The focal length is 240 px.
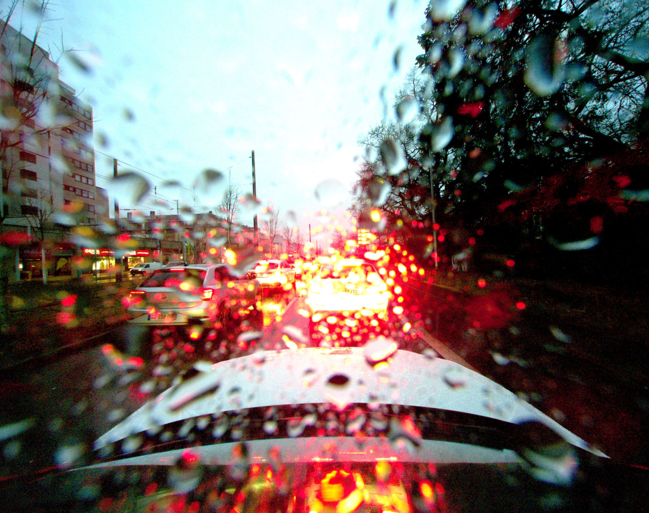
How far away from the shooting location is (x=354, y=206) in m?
29.0

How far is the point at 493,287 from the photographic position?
22.7 feet

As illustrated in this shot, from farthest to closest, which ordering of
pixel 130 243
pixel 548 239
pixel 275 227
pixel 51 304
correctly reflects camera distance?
pixel 130 243
pixel 275 227
pixel 51 304
pixel 548 239

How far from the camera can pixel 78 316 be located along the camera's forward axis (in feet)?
20.8

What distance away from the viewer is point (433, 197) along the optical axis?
47.5 ft

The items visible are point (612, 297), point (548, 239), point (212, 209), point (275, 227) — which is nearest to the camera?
point (612, 297)

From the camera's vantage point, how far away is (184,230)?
31769 millimetres

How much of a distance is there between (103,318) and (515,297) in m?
10.1

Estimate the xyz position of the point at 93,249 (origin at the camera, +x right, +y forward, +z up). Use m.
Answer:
(-37.62, 38.70, 0.82)

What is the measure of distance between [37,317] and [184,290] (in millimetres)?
5337

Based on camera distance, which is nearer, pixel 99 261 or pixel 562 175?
pixel 562 175

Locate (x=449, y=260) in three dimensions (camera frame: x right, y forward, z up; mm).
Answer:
(6766, 13682, -322)

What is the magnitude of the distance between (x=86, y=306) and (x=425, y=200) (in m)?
15.9

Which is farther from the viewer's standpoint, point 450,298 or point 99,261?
point 99,261

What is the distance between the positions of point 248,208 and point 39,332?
35.3 ft

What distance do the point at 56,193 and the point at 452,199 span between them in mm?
61506

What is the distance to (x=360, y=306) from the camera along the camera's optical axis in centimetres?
500

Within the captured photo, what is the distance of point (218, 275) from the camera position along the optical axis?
16.5 feet

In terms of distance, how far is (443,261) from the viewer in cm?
1356

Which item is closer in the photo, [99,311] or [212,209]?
[99,311]

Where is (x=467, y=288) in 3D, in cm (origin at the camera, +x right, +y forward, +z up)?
(469, 825, -111)

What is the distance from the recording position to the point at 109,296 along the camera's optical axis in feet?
32.7

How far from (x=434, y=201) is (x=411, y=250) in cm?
504
